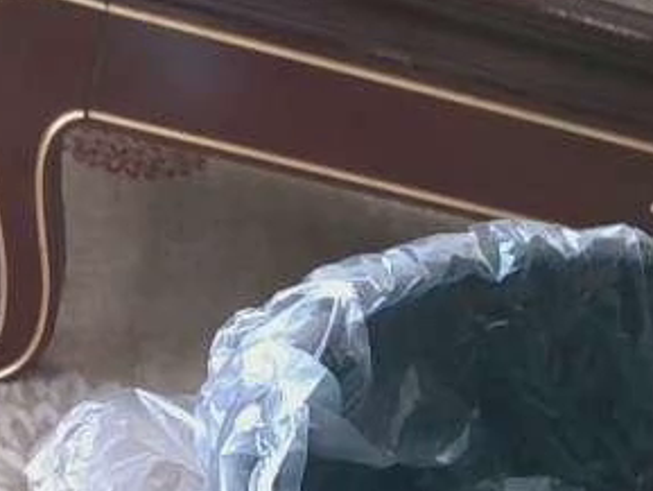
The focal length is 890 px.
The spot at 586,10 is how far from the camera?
68.2 cm.

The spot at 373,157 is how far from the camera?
75.3 cm.

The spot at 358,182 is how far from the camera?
76.1 cm.

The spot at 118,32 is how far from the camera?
67.8 cm.

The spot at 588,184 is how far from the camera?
78.4 cm.

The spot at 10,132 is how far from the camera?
71.2 cm.

